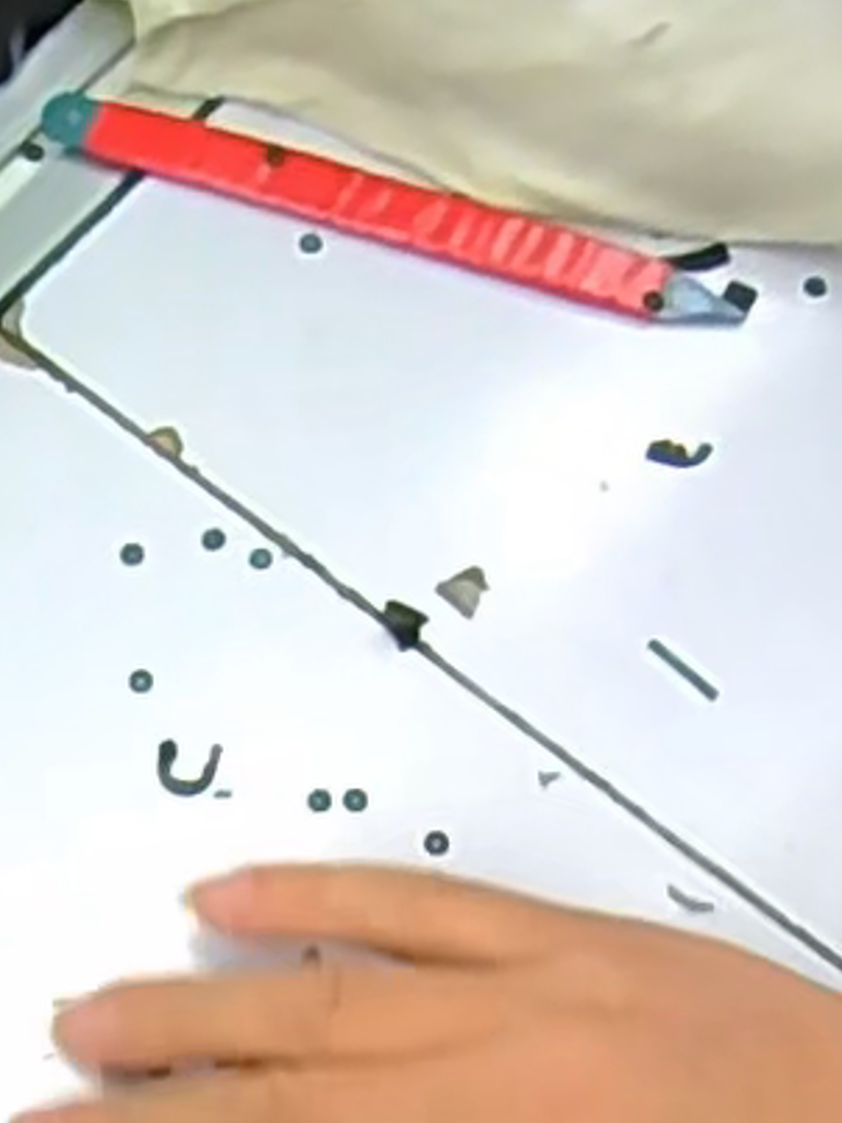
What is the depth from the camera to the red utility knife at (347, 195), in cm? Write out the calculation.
Opposite edges: (42, 112), (743, 314)
Actual size across the view ~ 15.4 cm
Size in the image = sqrt((743 - 42)**2 + (314 - 112)**2) = 730 px
Focal length ~ 1760 px
Distance = focal length * actual size / size in the image = 1760 * 15.4 / 730 = 37.1 cm
